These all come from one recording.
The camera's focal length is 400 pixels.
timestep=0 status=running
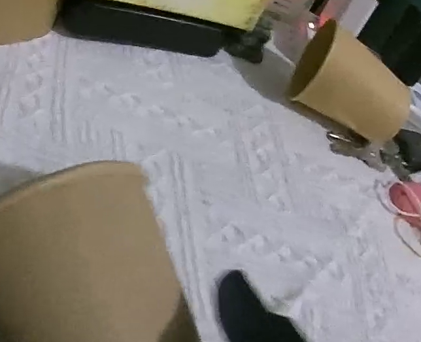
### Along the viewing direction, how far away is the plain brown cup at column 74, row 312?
8.7 cm

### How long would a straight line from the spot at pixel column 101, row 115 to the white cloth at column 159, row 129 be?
3.4 cm

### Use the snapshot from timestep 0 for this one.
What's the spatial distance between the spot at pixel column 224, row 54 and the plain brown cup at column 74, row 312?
25.2 cm

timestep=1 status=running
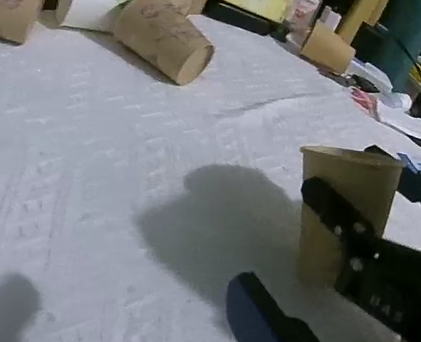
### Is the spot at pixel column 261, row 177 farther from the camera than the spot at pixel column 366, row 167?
Yes

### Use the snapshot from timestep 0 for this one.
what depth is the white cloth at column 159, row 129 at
22.5 cm

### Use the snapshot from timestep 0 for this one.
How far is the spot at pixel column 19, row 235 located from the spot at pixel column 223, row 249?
12.4 cm

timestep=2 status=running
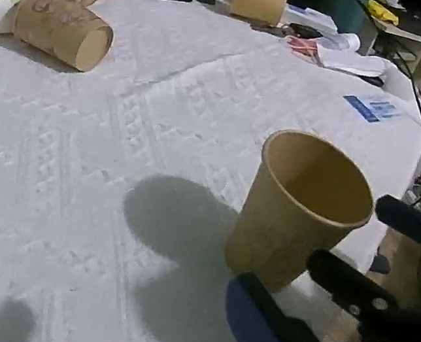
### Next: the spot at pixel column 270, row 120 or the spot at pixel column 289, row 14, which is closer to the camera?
The spot at pixel column 270, row 120

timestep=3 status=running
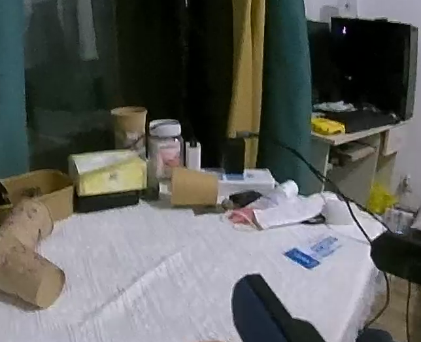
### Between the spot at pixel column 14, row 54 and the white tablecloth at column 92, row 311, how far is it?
42.1 cm

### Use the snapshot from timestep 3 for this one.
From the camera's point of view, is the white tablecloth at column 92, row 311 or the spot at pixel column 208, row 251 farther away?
The spot at pixel column 208, row 251

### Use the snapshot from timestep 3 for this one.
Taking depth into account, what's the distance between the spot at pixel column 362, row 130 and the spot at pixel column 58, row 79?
115.7 cm

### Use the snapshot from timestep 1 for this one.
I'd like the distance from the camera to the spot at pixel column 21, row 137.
24.9 cm

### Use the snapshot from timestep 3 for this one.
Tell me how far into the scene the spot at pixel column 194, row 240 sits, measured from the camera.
61.6 cm

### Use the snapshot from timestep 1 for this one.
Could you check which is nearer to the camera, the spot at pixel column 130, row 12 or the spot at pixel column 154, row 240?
The spot at pixel column 154, row 240

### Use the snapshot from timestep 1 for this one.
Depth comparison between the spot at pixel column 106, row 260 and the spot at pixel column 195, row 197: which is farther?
The spot at pixel column 195, row 197

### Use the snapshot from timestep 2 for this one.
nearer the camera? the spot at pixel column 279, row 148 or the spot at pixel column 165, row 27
The spot at pixel column 279, row 148

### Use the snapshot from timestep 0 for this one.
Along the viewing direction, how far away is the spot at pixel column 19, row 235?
8.6 cm

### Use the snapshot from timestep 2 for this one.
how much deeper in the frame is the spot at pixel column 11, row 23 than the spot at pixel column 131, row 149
5.4 cm

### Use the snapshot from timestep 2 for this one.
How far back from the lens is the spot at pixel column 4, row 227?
21.9 cm

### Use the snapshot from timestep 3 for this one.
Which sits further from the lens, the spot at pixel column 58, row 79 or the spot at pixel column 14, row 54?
The spot at pixel column 58, row 79

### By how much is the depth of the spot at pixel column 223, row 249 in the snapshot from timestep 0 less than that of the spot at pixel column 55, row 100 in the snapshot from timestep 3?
115.5 cm

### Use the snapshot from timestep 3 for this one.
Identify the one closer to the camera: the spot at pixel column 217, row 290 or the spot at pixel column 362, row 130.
The spot at pixel column 217, row 290

